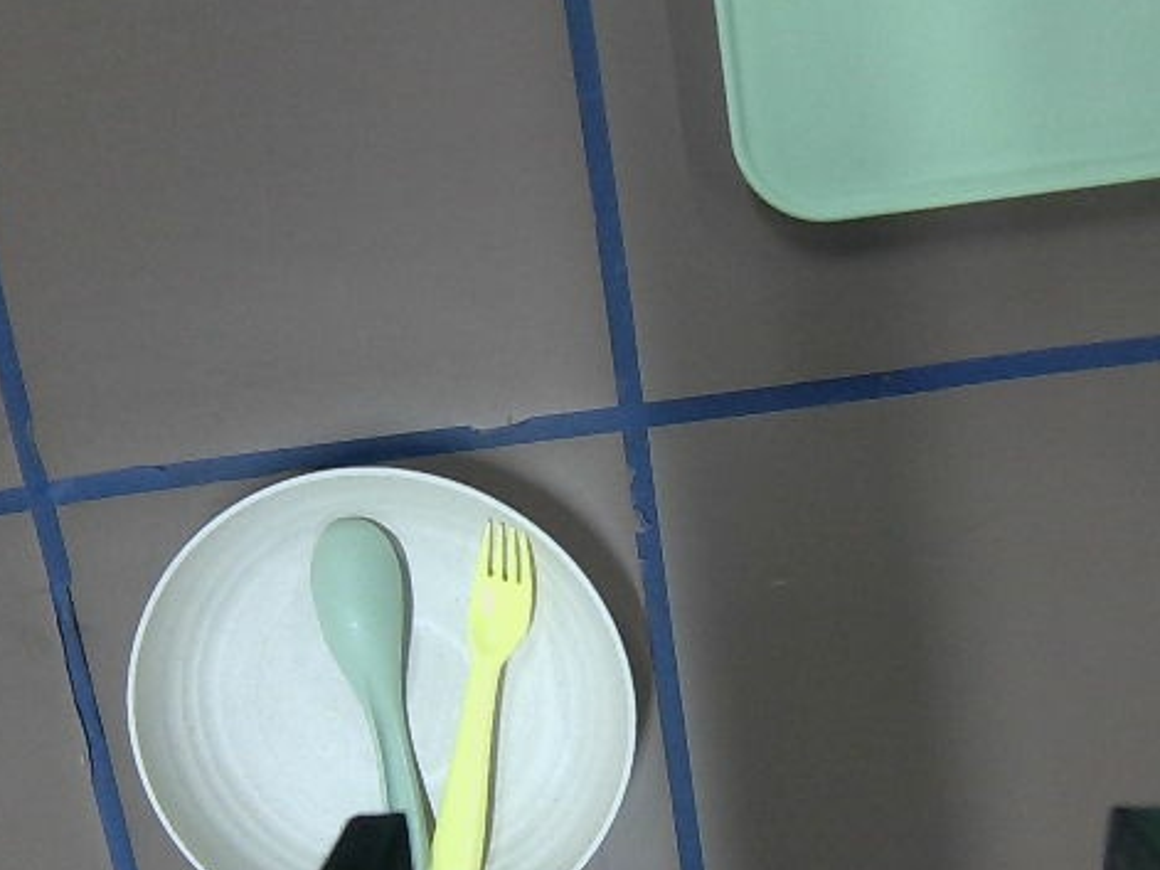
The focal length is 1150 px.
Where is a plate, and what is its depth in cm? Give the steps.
Pixel: (254, 760)
Endpoints: (132, 663), (633, 746)
Apparent span = √((633 − 132)² + (746 − 663)²) = 508 px
Physical span ≈ 19.5 cm
Depth = focal length × physical span ÷ apparent span = 1150 × 19.5 ÷ 508 = 44.1 cm
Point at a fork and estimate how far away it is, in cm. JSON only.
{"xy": [508, 585], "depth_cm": 45.1}
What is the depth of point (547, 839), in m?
0.471
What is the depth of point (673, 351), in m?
0.444
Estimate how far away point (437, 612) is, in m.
0.463
